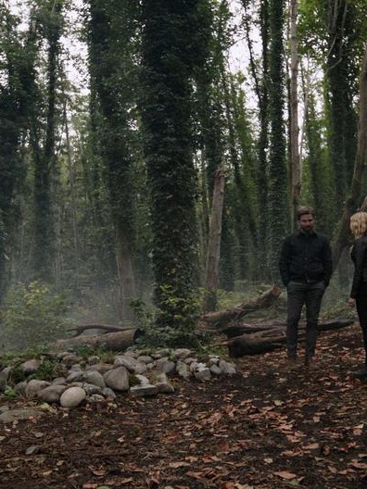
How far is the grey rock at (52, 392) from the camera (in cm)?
560.0
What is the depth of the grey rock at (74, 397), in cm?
545.7
